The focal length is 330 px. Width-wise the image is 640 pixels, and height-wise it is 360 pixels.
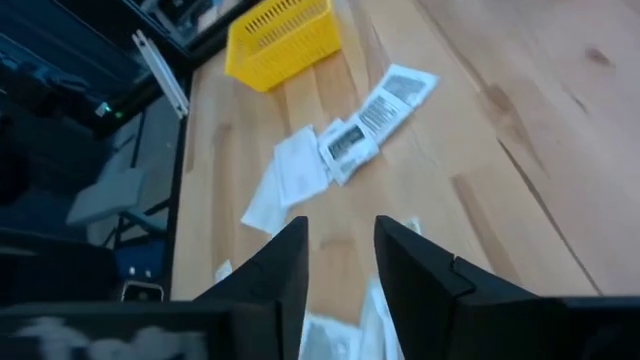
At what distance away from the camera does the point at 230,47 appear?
1.378ft

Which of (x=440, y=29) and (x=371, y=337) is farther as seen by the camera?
(x=440, y=29)

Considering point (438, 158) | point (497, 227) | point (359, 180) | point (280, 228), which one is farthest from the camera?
point (280, 228)

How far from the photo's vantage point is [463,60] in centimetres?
29.1

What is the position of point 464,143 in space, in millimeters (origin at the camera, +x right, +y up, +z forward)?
(115, 28, 256)

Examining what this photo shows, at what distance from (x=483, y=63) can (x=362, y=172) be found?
0.139 m

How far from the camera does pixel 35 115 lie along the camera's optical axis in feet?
2.031

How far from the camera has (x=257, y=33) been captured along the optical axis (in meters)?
0.465

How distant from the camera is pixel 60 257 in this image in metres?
0.717

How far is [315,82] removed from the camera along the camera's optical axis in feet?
1.283

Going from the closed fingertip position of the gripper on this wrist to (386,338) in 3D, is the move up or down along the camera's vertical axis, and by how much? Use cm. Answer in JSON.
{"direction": "down", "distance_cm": 8.8}

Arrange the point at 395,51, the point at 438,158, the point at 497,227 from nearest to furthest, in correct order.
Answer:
the point at 497,227 → the point at 438,158 → the point at 395,51

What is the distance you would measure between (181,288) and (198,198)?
112 mm

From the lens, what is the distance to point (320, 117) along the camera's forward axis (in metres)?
0.359

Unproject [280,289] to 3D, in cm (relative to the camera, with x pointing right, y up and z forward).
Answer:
(-0.7, -2.1, 6.1)

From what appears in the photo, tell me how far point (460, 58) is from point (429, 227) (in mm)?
161

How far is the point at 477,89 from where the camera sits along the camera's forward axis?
27.1cm

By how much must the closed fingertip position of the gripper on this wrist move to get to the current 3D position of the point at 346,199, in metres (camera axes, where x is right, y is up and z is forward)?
(0.015, 0.000, 0.183)

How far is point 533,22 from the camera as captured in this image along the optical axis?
10.65 inches

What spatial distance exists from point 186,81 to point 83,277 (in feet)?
1.588

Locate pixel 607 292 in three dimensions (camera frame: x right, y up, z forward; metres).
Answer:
(0.157, -0.061, 0.175)

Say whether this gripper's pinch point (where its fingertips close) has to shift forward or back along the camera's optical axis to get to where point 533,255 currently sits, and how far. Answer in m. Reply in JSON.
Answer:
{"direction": "forward", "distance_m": 0.091}

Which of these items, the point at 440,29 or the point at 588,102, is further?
the point at 440,29

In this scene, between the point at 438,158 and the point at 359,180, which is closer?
the point at 438,158

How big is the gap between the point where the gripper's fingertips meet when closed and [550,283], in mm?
156

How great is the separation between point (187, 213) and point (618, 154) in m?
0.414

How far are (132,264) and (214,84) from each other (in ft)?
1.484
